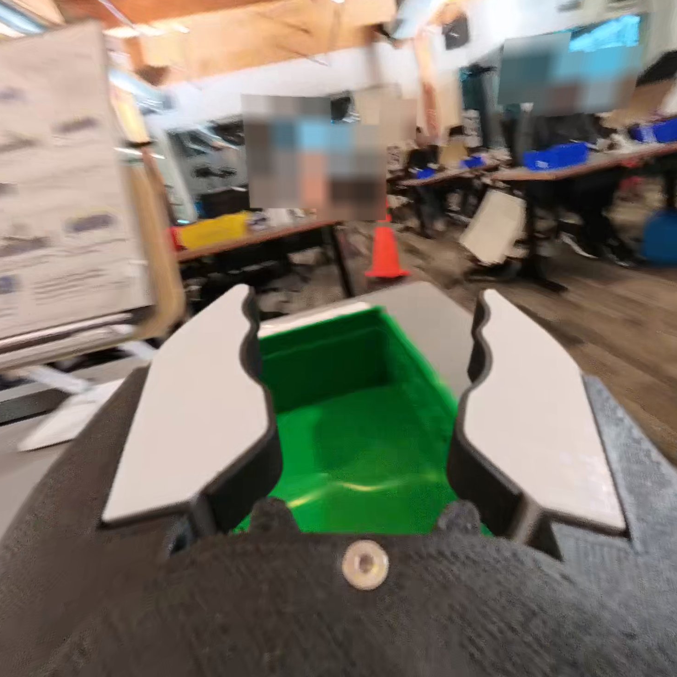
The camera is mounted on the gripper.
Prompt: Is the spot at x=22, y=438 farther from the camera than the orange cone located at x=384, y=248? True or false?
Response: false

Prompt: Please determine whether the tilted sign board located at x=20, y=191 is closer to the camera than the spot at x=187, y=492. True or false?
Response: false

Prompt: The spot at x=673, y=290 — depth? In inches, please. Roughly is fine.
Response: Close to 73 in.

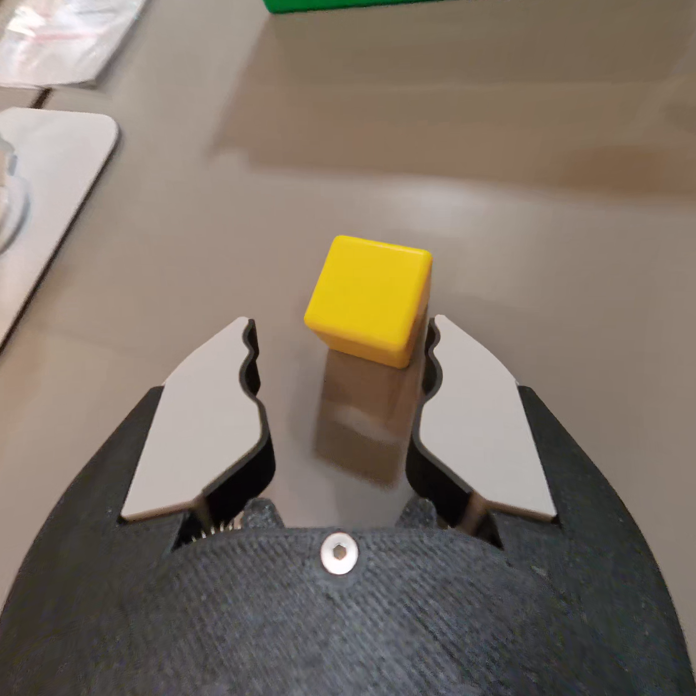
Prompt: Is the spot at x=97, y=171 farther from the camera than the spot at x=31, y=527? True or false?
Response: true

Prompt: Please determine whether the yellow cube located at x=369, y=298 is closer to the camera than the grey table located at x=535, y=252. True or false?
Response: true

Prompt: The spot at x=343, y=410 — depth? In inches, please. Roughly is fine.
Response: Close to 6 in.

